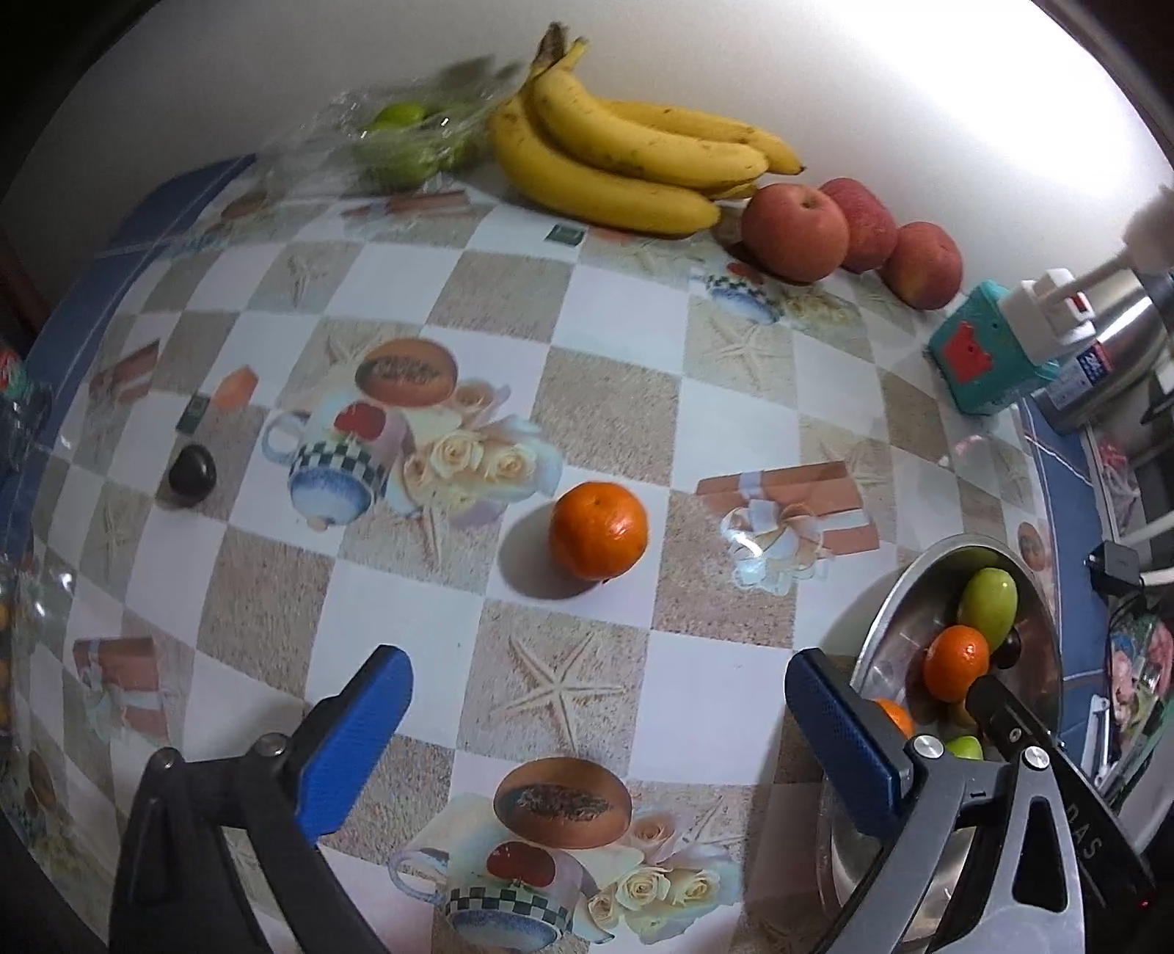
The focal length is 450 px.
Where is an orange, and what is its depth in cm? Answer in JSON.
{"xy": [601, 521], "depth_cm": 15.4}
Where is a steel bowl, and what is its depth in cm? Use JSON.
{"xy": [919, 607], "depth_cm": 19.2}
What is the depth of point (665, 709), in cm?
16.6
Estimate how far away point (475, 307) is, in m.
0.21
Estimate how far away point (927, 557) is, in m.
0.17
